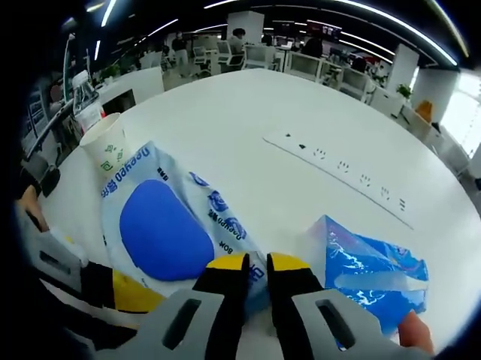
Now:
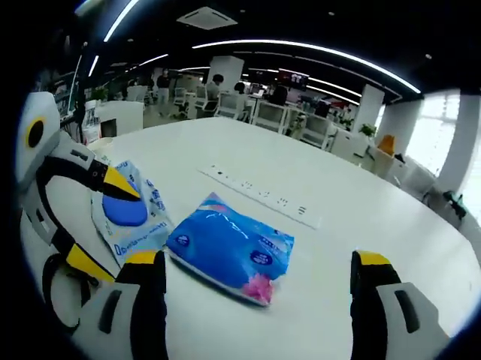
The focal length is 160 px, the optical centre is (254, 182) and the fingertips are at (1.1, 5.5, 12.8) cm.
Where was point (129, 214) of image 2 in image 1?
[179, 252]
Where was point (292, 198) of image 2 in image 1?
[391, 186]
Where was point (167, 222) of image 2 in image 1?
[261, 264]
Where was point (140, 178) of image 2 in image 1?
[178, 171]
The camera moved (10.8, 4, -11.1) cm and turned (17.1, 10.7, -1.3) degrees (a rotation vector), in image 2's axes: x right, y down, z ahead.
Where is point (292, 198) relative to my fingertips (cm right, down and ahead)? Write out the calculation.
Same point in image 1: (391, 186)
Lens distortion: too large to triangulate
Depth: about 33.8 cm
Right of the camera: about 8.4 cm
Down from the camera: about 3.5 cm
From the fingertips = (right, down, depth) - fingertips = (8.4, 3.5, 33.8) - (1.1, 5.5, 12.8) = (7.3, -2.0, 21.0) cm
Between the fingers? no
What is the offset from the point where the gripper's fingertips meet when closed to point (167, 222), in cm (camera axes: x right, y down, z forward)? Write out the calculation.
Same point in image 1: (261, 264)
Lens distortion: large, but it mostly cancels out here
Without the rotation = (261, 264) rotated by (-17.1, -10.7, 1.3) degrees = (226, 339)
Shift in y = 339 - 222 = 117 px
Pixels from centre = 339 - 182 = 157 px
Depth = (focal length * move down - pixels from centre * move ahead) / shift = (160 * 4 - 157 * (-11.1)) / 117 = (640 - (-1742.7)) / 117 = 2382.7 / 117 = 20.4 cm
Right of the camera: about -12.7 cm
Down from the camera: about 5.9 cm
From the fingertips = (right, down, depth) - fingertips = (-12.7, 5.9, 20.4) - (1.1, 5.5, 12.8) = (-13.8, 0.4, 7.6) cm
Between the fingers? no
